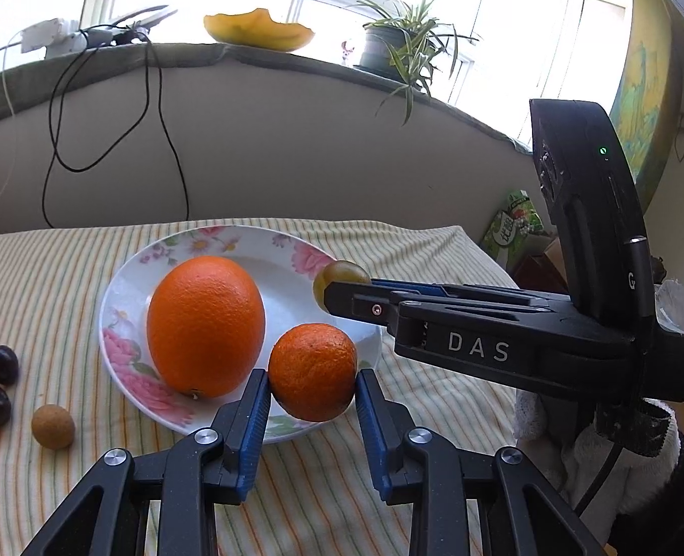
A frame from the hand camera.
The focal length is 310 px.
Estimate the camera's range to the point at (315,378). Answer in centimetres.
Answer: 10.4 centimetres
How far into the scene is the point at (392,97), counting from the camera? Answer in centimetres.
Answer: 47.0 centimetres
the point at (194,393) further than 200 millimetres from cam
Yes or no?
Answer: No
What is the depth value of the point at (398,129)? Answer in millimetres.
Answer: 517 millimetres
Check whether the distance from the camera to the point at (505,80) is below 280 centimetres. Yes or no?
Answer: Yes
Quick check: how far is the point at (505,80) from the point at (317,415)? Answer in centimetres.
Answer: 191.9 centimetres
